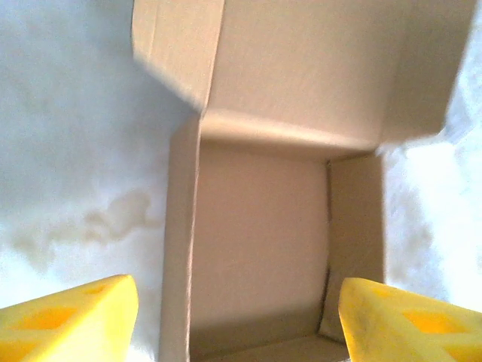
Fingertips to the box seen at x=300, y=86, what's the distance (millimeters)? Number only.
135

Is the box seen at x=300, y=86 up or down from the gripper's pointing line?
up

